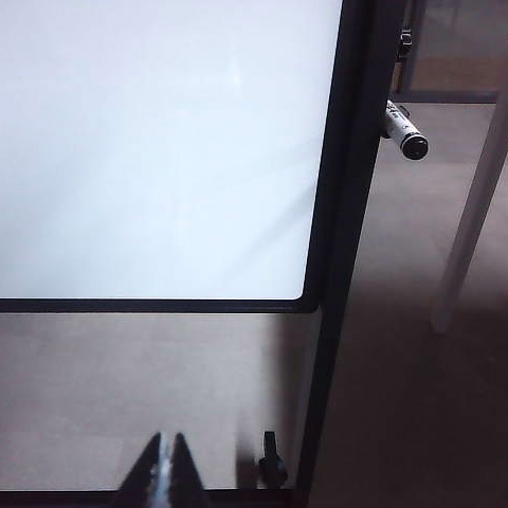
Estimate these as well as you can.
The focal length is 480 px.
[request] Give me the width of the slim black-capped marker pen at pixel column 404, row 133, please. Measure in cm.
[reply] To grasp the slim black-capped marker pen at pixel column 404, row 133, the gripper must open about 1.7 centimeters.
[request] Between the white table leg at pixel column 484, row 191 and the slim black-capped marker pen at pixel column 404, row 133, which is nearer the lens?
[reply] Of the two, the slim black-capped marker pen at pixel column 404, row 133 and the white table leg at pixel column 484, row 191, the one nearest the camera is the slim black-capped marker pen.
